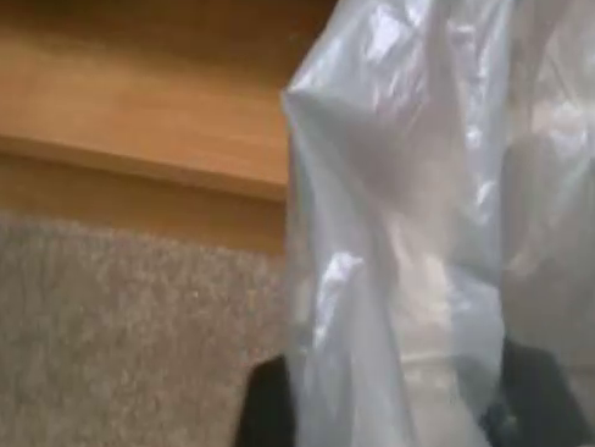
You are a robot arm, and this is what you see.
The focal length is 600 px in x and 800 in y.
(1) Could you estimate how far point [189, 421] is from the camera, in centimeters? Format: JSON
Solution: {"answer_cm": 37.2}
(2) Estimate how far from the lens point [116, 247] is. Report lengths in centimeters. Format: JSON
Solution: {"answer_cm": 43.6}
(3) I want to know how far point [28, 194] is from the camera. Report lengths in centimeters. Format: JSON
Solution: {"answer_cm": 43.5}
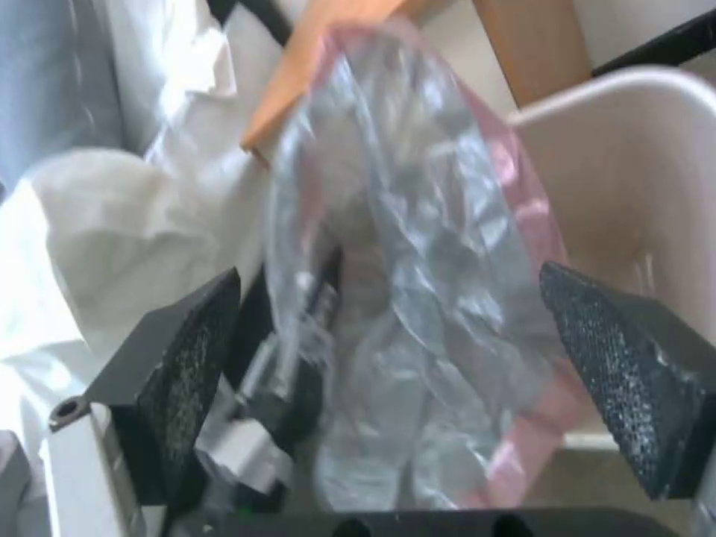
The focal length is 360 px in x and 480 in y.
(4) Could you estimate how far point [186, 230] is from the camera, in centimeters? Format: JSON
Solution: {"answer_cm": 37.7}
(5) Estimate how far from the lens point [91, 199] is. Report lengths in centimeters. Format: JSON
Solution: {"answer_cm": 30.2}
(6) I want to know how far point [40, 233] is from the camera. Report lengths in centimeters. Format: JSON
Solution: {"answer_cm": 26.7}
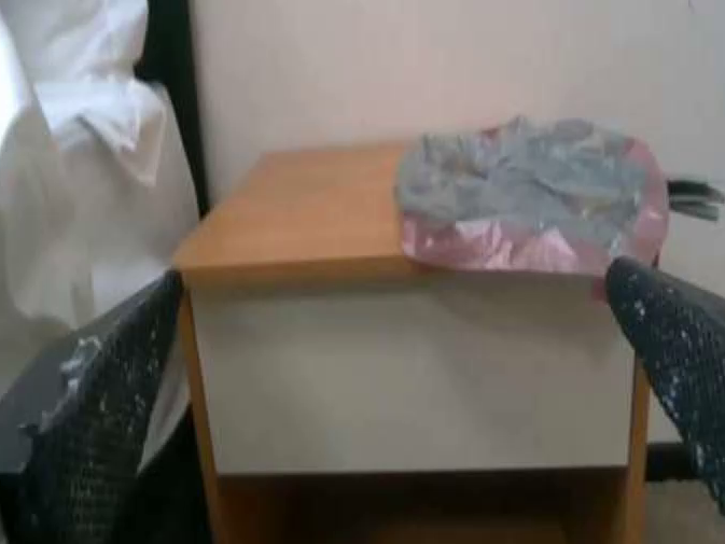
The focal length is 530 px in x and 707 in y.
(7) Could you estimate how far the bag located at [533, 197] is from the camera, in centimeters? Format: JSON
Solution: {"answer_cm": 41.4}
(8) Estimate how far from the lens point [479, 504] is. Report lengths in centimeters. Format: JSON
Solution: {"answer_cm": 74.3}
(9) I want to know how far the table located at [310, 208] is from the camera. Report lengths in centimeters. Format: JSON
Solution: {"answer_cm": 51.9}
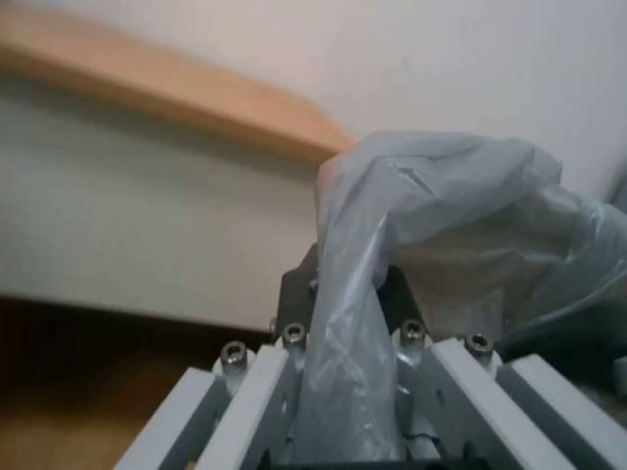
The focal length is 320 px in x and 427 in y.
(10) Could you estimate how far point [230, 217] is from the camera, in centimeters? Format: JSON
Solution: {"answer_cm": 29.5}
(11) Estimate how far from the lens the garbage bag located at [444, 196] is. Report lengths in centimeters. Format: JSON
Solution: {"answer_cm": 11.8}
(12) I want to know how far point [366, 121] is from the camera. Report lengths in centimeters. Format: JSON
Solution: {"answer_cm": 63.3}
